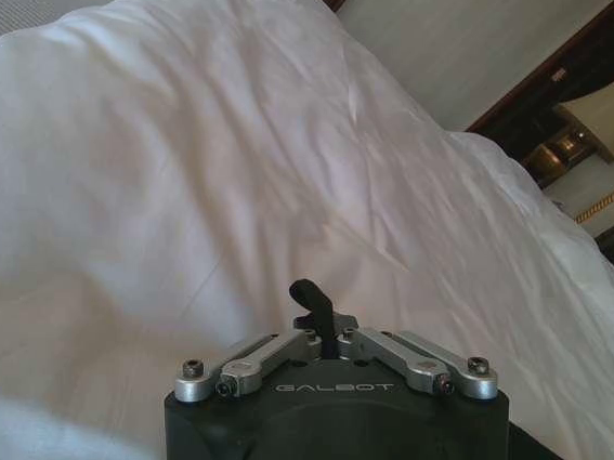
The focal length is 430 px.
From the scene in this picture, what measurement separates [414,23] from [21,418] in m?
3.575

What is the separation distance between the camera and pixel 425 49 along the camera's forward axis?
3.298 m

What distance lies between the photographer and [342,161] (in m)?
0.444

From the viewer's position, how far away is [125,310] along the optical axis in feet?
0.561

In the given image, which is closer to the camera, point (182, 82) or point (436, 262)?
point (182, 82)

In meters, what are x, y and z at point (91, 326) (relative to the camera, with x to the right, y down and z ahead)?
(-0.080, 0.036, 0.156)

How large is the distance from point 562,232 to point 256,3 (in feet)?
3.434

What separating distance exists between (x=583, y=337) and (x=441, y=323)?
573 millimetres

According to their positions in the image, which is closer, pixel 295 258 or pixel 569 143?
pixel 295 258

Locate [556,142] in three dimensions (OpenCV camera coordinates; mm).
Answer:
(1422, -501, 2441)

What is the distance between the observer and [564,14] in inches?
124.65

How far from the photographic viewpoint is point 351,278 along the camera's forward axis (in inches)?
11.83

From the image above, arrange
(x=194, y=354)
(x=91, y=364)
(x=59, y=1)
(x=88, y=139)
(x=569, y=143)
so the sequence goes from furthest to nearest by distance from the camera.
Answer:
(x=569, y=143)
(x=59, y=1)
(x=88, y=139)
(x=194, y=354)
(x=91, y=364)

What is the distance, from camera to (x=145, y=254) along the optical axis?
0.191 m

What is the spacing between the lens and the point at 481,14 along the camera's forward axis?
3.160m

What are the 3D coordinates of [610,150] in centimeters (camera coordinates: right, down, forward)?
(158.8, -41.5, 224.3)

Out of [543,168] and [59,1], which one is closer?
[59,1]

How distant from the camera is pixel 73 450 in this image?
129 millimetres

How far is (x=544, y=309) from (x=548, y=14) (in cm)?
333.4

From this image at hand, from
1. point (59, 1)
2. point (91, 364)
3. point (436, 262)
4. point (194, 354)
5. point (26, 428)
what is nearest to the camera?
point (26, 428)

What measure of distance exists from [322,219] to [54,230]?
21.2 cm

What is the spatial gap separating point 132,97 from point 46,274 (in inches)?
5.34

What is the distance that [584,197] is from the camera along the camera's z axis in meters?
2.404
